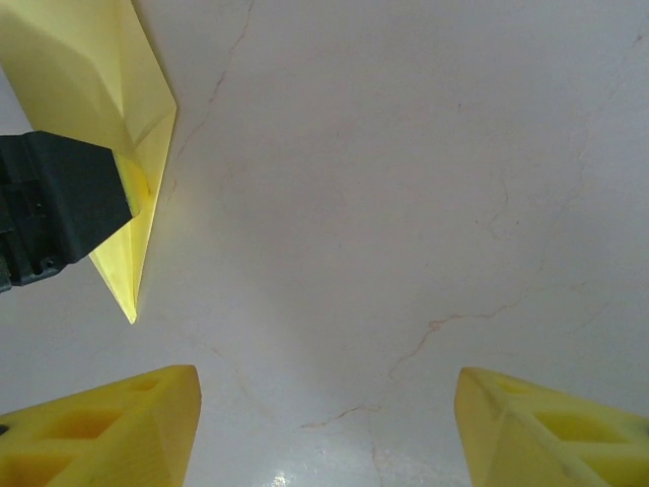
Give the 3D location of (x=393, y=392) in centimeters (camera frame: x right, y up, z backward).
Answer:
(3.0, -6.2, -16.7)

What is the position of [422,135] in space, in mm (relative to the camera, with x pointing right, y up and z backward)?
(40, 44, -161)

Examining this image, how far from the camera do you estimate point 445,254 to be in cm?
15.6

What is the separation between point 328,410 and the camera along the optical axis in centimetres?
18.2

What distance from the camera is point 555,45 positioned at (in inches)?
5.42

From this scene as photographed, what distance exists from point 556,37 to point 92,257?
0.280m

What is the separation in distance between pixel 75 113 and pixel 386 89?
0.236m

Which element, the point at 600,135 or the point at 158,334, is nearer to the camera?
the point at 600,135

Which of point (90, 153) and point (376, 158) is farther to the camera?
point (90, 153)

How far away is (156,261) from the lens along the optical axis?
240 millimetres

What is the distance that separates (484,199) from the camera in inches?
5.87

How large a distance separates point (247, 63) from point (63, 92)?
17.5 cm

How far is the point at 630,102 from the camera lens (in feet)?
0.418

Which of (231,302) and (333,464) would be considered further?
(231,302)

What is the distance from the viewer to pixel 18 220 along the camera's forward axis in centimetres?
16.6

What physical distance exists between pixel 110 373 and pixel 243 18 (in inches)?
9.24

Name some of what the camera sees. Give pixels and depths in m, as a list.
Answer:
- plane (122,81): 0.256 m

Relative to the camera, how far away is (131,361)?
252 mm
